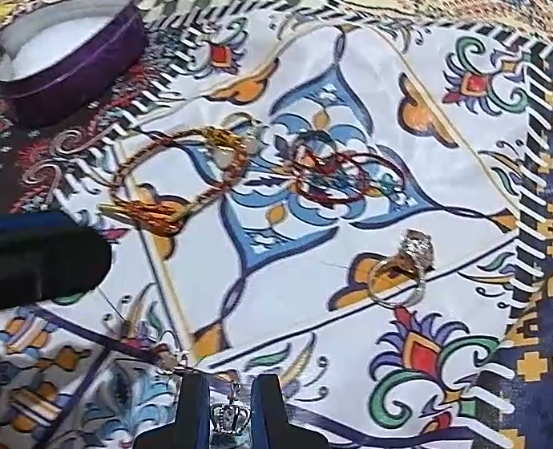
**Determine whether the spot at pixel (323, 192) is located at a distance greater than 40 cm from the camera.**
no

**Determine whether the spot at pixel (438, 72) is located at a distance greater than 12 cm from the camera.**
yes

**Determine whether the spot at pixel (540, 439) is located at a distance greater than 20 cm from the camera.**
no

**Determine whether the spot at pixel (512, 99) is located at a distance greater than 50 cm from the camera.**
no

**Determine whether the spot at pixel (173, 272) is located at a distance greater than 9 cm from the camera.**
yes

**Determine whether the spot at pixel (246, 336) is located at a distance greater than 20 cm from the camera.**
no

